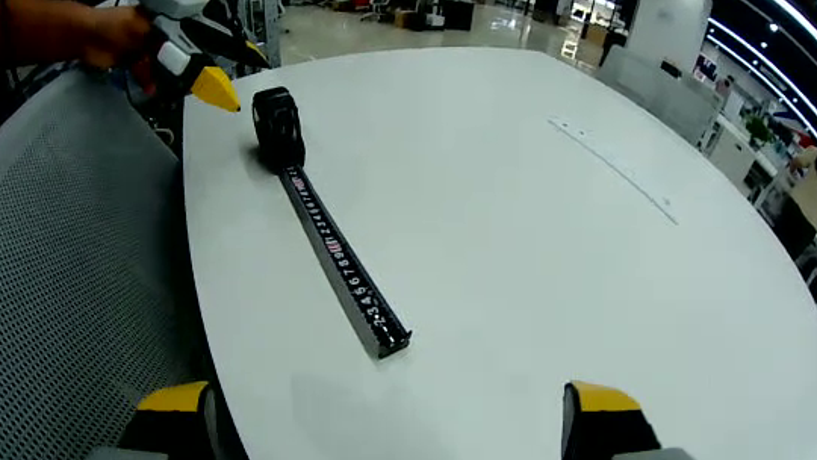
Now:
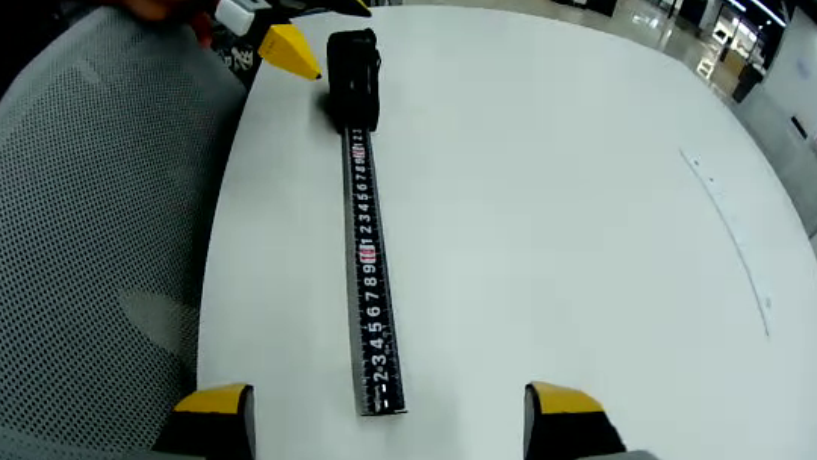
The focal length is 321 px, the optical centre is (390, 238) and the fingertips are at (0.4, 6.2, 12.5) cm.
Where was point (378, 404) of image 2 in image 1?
[387, 341]
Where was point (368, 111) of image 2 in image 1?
[296, 153]
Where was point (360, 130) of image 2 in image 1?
[293, 167]
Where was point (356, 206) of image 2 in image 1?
[312, 218]
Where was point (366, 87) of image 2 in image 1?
[293, 133]
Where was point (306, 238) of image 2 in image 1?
[279, 252]
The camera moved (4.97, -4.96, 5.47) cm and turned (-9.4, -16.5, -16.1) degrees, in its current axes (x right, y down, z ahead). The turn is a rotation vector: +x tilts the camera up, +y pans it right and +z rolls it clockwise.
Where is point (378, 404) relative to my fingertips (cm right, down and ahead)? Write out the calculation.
In image 1: (387, 341)
Lens distortion: too large to triangulate
Depth by eye ≈ 15.8 cm
Right of the camera ≈ -0.6 cm
Down from the camera ≈ 9.1 cm
From the fingertips = (right, down, depth) − fingertips = (-0.6, 9.1, 15.8) − (0.4, 6.2, 12.5) = (-1.0, 2.9, 3.3) cm
Between the fingers? no
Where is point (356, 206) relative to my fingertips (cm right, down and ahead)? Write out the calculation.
In image 1: (312, 218)
Lens distortion: small
With the camera's turn undone = (312, 218) rotated by (9.4, 16.5, 16.1) degrees = (420, 157)
Parallax in x = 420 − 356 = 64 px
Pixels from centre = 420 − 390 = 30 px
Depth = (focal length × move right − pixels from centre × move ahead) ÷ parallax = (321 × 4.97 − 30 × 5.47) ÷ 64 = (1595.37 − 164.1) ÷ 64 = 1431.27 ÷ 64 = 22.4 cm
Right of the camera = (x − centre x) × depth ÷ focal length = (356 − 390) × 22.4 ÷ 321 = -2.4 cm
Down from the camera = (y − centre y) × depth ÷ focal length = (206 − 238) × 22.4 ÷ 321 = -2.2 cm
From the fingertips = (right, down, depth) − fingertips = (-2.4, -2.2, 22.4) − (0.4, 6.2, 12.5) = (-2.8, -8.4, 9.9) cm
Between the fingers? no
